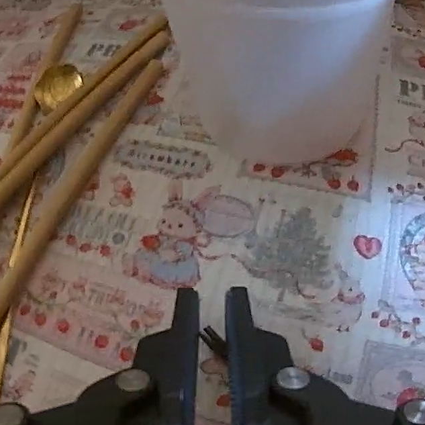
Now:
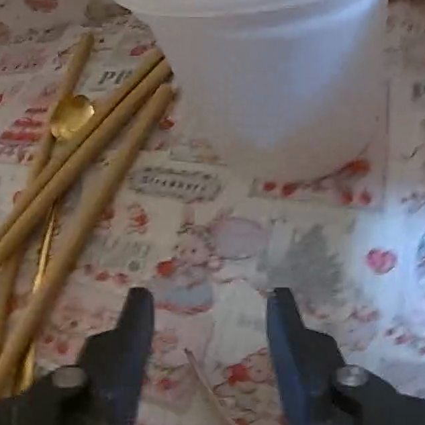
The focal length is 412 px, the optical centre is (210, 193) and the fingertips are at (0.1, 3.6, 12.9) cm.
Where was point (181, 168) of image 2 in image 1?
[170, 143]
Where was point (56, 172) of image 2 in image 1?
[38, 140]
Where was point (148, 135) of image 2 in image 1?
[136, 109]
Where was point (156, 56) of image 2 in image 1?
[148, 31]
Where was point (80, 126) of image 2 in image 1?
[67, 95]
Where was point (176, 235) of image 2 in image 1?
[163, 209]
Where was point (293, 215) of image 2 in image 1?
[282, 197]
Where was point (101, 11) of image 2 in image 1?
out of view
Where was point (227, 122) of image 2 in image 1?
[222, 100]
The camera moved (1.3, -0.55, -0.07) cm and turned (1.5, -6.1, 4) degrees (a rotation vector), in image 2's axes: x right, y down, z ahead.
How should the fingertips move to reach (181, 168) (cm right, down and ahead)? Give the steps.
In image 1: (170, 143)
Lens distortion: small
Without the rotation = (170, 143) rotated by (-1.5, 6.1, -4) degrees = (211, 155)
Parallax in x = 211 − 181 = 30 px
Pixels from centre = 211 − 210 = 1 px
Depth = (focal length × move right − pixels from centre × move ahead) / parallax = (412 × 1.3 − 1 × (-0.07)) / 30 = (535.6 − (-0.07)) / 30 = 535.67 / 30 = 17.9 cm
Right of the camera = (x − centre x) × depth / focal length = (181 − 210) × 17.9 / 412 = -1.3 cm
Down from the camera = (y − centre y) × depth / focal length = (168 − 193) × 17.9 / 412 = -1.1 cm
From the fingertips = (right, down, depth) − fingertips = (-1.3, -1.1, 17.9) − (0.1, 3.6, 12.9) = (-1.4, -4.7, 5.0) cm
Would closing now pinch that exact spot? no
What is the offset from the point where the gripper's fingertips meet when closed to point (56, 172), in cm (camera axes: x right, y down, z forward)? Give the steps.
In image 1: (38, 140)
Lens distortion: too large to triangulate
Estimated depth ≈ 19.1 cm
Right of the camera ≈ -7.6 cm
Down from the camera ≈ -1.0 cm
From the fingertips = (right, down, depth) − fingertips = (-7.6, -1.0, 19.1) − (0.1, 3.6, 12.9) = (-7.7, -4.6, 6.2) cm
Would closing now pinch that exact spot? no
